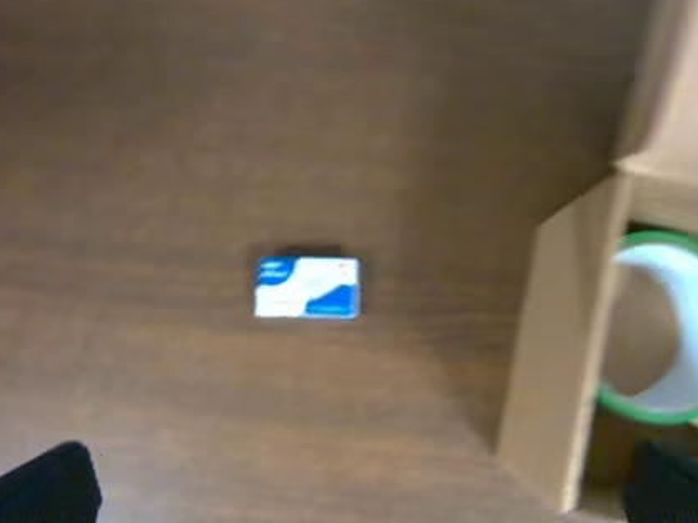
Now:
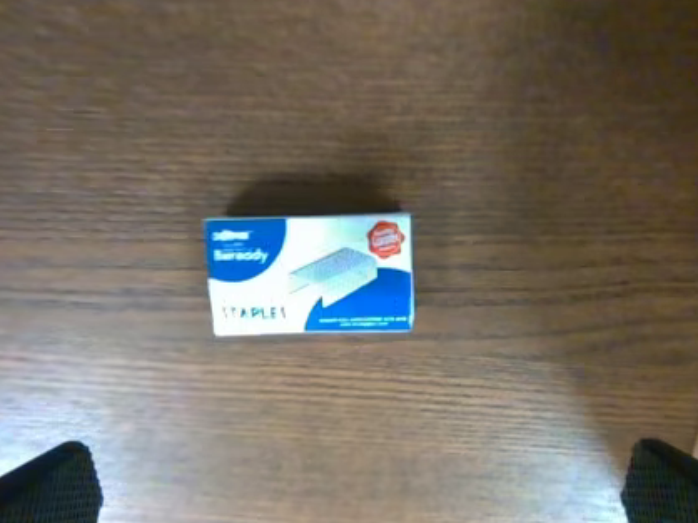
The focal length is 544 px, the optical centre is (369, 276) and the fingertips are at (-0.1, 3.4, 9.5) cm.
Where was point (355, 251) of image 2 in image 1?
[330, 274]
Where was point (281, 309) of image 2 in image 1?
[291, 302]
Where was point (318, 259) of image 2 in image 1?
[311, 277]
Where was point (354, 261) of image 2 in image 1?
[330, 279]
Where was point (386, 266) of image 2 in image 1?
[344, 283]
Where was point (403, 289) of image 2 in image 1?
[352, 294]
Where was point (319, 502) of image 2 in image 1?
[301, 425]
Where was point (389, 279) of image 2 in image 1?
[345, 289]
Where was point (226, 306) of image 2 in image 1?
[264, 299]
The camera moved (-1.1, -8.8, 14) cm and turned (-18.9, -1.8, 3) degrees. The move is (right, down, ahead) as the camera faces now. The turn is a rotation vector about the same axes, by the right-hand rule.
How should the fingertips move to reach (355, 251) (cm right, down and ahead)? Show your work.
Match in image 1: (330, 274)
Lens distortion: small
Corrected for the turn = (330, 274) rotated by (18.9, 1.8, -3) degrees = (341, 90)
Disparity in y = 90 − 251 = -161 px
Pixels from centre = 90 − 276 = -186 px
Depth = (focal length × move down − pixels from centre × move ahead) ÷ disparity = (544 × (-8.8) − (-186) × 14) ÷ (-161) = (-4787.2 − (-2604)) ÷ (-161) = -2183.2 ÷ (-161) = 13.6 cm
Right of the camera = (x − centre x) × depth ÷ focal length = (355 − 369) × 13.6 ÷ 544 = -0.4 cm
Down from the camera = (y − centre y) × depth ÷ focal length = (251 − 276) × 13.6 ÷ 544 = -0.6 cm
Offset = (right, down, depth) − fingertips = (-0.4, -0.6, 13.6) − (-0.1, 3.4, 9.5) = (-0.3, -4.0, 4.1) cm
Would the fingertips close on that exact spot? no
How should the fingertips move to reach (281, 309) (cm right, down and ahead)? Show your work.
Match in image 1: (291, 302)
Lens distortion: small
Corrected for the turn = (291, 302) rotated by (18.9, 1.8, -3) degrees = (303, 123)
Disparity in y = 123 − 309 = -186 px
Pixels from centre = 123 − 276 = -153 px
Depth = (focal length × move down − pixels from centre × move ahead) ÷ disparity = (544 × (-8.8) − (-153) × 14) ÷ (-186) = (-4787.2 − (-2142)) ÷ (-186) = -2645.2 ÷ (-186) = 14.2 cm
Right of the camera = (x − centre x) × depth ÷ focal length = (281 − 369) × 14.2 ÷ 544 = -2.3 cm
Down from the camera = (y − centre y) × depth ÷ focal length = (309 − 276) × 14.2 ÷ 544 = 0.9 cm
Offset = (right, down, depth) − fingertips = (-2.3, 0.9, 14.2) − (-0.1, 3.4, 9.5) = (-2.2, -2.5, 4.7) cm
Would the fingertips close on that exact spot? no
